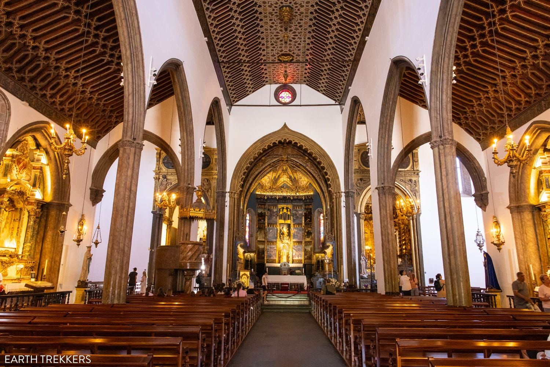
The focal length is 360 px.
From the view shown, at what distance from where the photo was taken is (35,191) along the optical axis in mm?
10617

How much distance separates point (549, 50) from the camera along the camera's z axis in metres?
8.09

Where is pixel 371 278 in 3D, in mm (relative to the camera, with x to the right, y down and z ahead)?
(4221, 4141, 15820)

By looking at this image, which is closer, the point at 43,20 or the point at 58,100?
the point at 43,20

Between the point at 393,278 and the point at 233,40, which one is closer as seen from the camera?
the point at 393,278

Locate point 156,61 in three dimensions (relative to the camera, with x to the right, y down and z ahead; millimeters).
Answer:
(-2725, -2810, 8352)

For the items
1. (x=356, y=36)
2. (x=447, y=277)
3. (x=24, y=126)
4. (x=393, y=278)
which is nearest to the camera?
(x=447, y=277)

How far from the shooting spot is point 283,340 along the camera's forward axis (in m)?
7.08

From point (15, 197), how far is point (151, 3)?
266 inches

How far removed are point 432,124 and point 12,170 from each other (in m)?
10.9

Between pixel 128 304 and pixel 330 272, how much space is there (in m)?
13.3

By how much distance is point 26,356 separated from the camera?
2.36 metres

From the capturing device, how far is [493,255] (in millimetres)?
12062

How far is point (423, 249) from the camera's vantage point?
1645 centimetres

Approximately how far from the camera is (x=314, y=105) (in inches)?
707

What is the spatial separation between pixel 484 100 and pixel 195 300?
9.89m

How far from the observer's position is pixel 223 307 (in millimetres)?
5762

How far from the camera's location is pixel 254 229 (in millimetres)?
25266

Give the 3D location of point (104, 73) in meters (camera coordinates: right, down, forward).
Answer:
(-4.74, -3.04, 10.09)

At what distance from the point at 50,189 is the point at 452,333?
11495 millimetres

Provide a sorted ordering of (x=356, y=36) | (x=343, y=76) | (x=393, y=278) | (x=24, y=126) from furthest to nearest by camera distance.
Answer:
(x=343, y=76) > (x=356, y=36) > (x=393, y=278) > (x=24, y=126)

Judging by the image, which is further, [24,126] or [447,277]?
[24,126]

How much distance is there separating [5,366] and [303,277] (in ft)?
56.4
